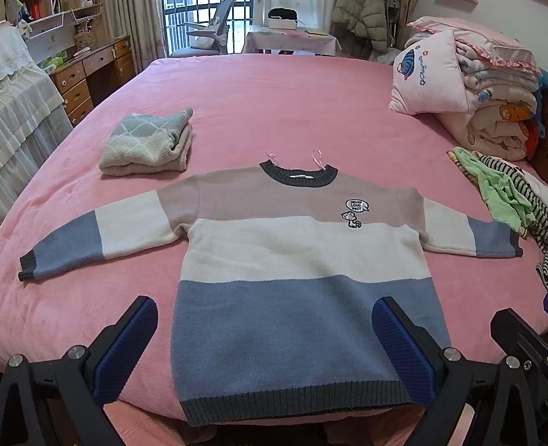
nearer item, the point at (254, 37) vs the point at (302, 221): point at (302, 221)
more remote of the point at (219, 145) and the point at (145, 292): point at (219, 145)
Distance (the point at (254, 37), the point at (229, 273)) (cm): 179
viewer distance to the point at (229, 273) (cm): 38
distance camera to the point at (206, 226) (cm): 44
